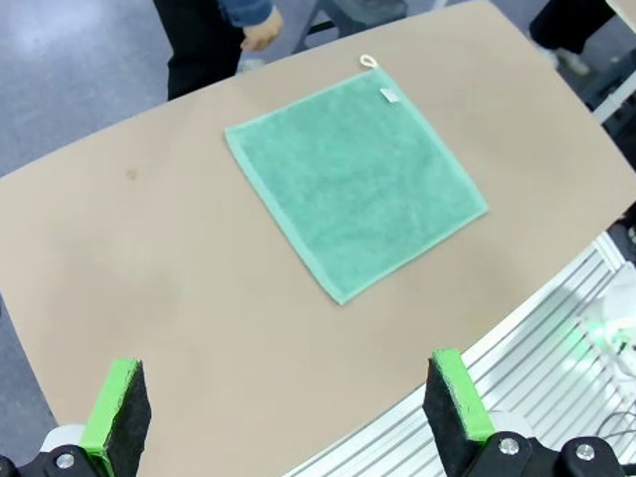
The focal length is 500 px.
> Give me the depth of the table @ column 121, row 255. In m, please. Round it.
about 0.69 m
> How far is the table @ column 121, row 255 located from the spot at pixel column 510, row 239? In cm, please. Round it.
about 64 cm
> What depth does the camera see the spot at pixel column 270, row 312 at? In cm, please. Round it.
about 71 cm
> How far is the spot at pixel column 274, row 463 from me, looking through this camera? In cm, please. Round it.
about 62 cm
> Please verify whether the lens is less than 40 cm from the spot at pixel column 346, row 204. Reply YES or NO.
NO
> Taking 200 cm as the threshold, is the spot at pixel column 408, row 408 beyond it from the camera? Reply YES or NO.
NO
